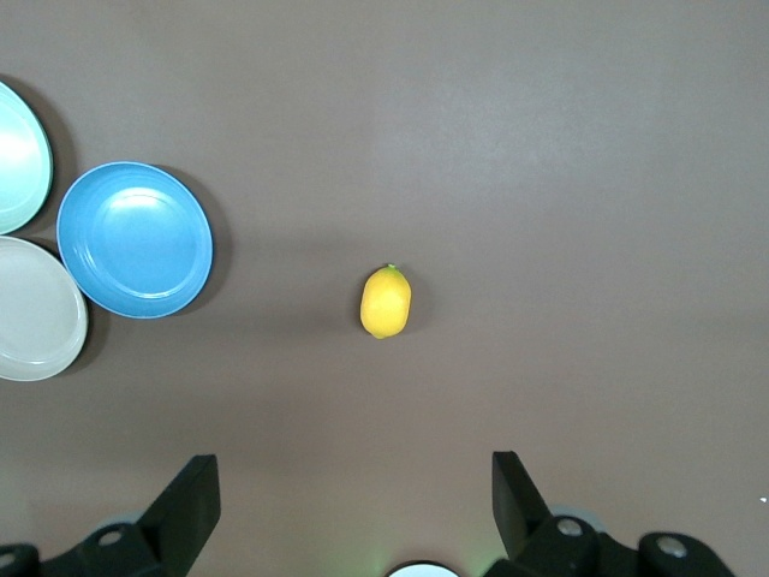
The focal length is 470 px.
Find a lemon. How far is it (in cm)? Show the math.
Pixel: (386, 301)
Endpoints: (385, 267), (385, 337)
Size in the image = 337 - 267 = 70 px
Actual size ≈ 8.5 cm
Depth = focal length × actual size / size in the image = 470 × 8.5 / 70 = 57.1 cm
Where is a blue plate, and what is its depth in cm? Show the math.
Pixel: (135, 231)
Endpoints: (135, 162), (135, 317)
Size in the image = 317 - 162 = 155 px
Actual size ≈ 19.9 cm
Depth = focal length × actual size / size in the image = 470 × 19.9 / 155 = 60.3 cm
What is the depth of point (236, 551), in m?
0.72
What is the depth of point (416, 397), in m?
0.65
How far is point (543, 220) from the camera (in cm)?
58.1
